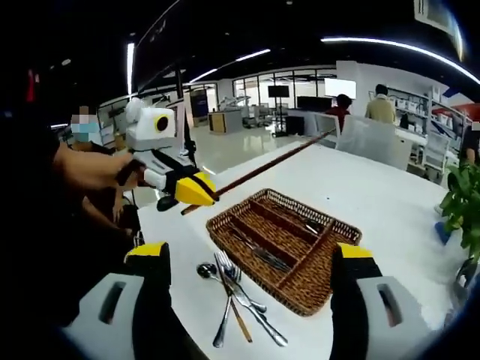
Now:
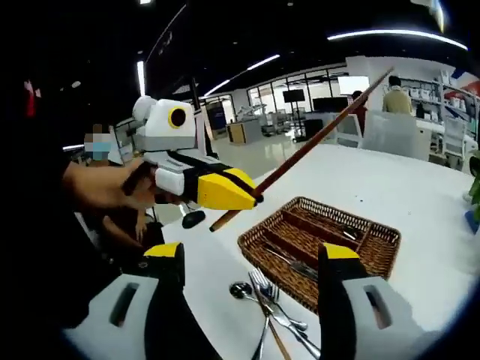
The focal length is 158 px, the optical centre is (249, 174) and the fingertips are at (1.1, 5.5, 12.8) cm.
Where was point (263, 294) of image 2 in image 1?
[227, 275]
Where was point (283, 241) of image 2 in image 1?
[248, 229]
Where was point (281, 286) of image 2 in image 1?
[243, 269]
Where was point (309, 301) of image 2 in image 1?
[268, 284]
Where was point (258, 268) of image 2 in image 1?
[223, 251]
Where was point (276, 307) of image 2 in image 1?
[238, 288]
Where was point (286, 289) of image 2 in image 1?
[248, 271]
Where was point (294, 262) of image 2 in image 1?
[257, 248]
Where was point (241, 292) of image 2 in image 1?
[207, 272]
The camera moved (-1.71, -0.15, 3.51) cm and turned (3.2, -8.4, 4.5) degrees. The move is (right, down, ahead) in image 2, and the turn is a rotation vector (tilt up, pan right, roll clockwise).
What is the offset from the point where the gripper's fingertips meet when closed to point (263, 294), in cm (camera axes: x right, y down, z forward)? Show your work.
Same point in image 1: (227, 275)
Lens distortion: too large to triangulate
Estimated depth ≈ 25.6 cm
Right of the camera ≈ 2.9 cm
Down from the camera ≈ 24.7 cm
Offset = (right, down, depth) - fingertips = (2.9, 24.7, 25.6) - (1.1, 5.5, 12.8) = (1.8, 19.2, 12.8) cm
Between the fingers? no
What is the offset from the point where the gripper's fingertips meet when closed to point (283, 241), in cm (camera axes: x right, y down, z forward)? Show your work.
Same point in image 1: (248, 229)
Lens distortion: small
Without the rotation = (248, 229) rotated by (-3.2, 8.4, -4.5) degrees = (276, 239)
Shift in x = 276 - 283 = -7 px, too small to triangulate
Estimated depth ≈ 35.7 cm
Right of the camera ≈ 8.2 cm
Down from the camera ≈ 16.5 cm
Offset = (right, down, depth) - fingertips = (8.2, 16.5, 35.7) - (1.1, 5.5, 12.8) = (7.1, 11.0, 22.9) cm
Between the fingers? no
